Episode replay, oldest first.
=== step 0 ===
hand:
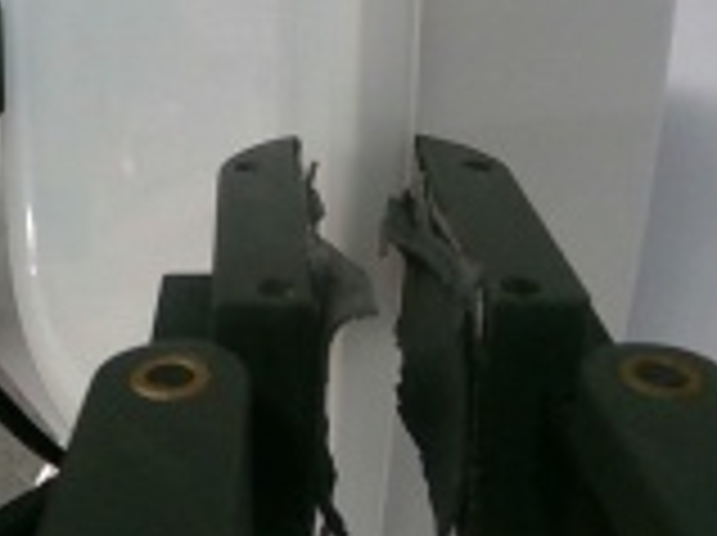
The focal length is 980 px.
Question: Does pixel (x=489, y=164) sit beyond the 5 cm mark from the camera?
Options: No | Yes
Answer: Yes

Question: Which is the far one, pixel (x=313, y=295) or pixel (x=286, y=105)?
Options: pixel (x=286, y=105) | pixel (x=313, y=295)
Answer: pixel (x=286, y=105)

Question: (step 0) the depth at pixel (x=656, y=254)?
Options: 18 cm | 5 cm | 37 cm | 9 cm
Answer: 18 cm

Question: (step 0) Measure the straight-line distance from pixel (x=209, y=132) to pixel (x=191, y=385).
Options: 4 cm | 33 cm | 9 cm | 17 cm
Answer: 9 cm

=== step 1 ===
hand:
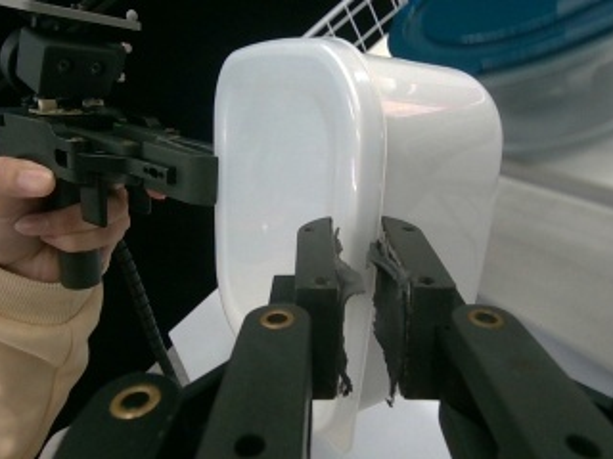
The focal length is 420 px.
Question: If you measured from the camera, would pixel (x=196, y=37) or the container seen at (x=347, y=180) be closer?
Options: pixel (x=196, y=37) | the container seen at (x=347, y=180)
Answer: the container seen at (x=347, y=180)

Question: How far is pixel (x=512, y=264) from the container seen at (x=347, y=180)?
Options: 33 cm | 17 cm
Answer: 33 cm

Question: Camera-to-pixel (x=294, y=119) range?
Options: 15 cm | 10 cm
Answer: 15 cm

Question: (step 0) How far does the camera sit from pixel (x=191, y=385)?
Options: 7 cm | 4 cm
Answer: 7 cm

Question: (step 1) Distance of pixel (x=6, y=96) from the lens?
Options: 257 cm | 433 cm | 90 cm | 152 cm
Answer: 90 cm

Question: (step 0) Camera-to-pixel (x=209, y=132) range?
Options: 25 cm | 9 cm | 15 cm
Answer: 15 cm

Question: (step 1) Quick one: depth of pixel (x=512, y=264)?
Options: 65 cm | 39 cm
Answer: 39 cm

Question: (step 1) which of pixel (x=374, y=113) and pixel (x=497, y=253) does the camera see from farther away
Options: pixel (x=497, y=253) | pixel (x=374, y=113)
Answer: pixel (x=497, y=253)

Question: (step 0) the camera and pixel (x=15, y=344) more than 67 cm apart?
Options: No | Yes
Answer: No

